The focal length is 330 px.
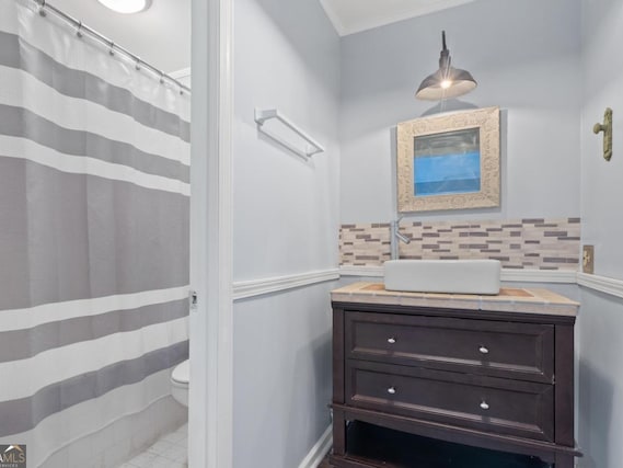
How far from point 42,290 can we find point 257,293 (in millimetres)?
969

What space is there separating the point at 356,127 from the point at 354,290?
1073 millimetres

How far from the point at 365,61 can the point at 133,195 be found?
157 cm

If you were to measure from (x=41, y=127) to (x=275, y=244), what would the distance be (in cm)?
110

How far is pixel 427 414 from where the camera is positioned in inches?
51.4

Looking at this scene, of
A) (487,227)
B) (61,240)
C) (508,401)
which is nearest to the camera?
(508,401)

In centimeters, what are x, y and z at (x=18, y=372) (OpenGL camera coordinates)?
(-117, -55, -129)

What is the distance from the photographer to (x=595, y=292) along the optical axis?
1.41 metres

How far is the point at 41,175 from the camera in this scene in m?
1.36

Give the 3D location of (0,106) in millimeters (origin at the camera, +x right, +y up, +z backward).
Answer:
(-1194, 487, -1237)

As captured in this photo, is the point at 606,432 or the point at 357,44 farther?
the point at 357,44

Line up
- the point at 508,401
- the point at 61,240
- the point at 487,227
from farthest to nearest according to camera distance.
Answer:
the point at 487,227 > the point at 61,240 > the point at 508,401

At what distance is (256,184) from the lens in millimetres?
1214

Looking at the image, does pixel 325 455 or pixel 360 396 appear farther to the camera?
pixel 325 455

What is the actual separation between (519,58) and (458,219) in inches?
34.4

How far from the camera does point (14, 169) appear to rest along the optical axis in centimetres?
127

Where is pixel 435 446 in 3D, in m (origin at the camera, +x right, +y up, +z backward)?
(0.59, -1.01, -1.56)

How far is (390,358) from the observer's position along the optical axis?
137cm

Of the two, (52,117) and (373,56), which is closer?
(52,117)

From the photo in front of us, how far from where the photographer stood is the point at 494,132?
5.62ft

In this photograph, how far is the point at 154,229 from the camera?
6.13 feet

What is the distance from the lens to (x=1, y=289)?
1.25 meters

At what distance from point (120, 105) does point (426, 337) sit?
186 centimetres
